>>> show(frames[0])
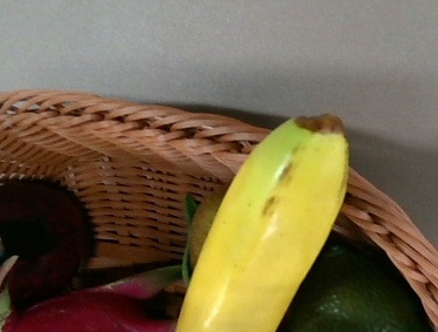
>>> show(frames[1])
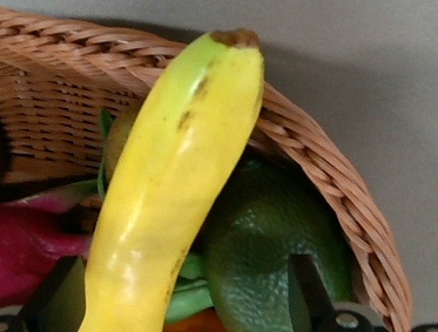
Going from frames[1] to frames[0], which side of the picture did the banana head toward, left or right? right
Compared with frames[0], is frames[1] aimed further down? yes
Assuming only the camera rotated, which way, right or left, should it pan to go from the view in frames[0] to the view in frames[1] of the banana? right
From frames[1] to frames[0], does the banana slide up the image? no
